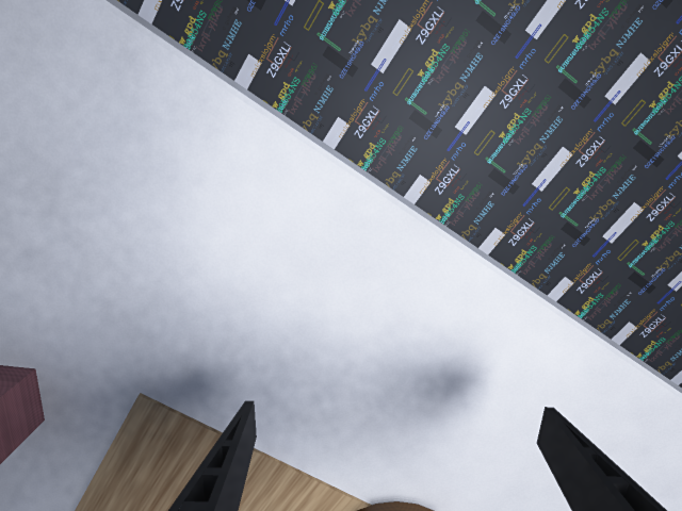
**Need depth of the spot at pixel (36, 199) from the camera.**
Approximately 0.155m.

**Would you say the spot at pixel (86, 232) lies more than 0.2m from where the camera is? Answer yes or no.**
No.

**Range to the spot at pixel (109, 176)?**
Approximately 0.152m.

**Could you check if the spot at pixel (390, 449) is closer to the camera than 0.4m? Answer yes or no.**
Yes.

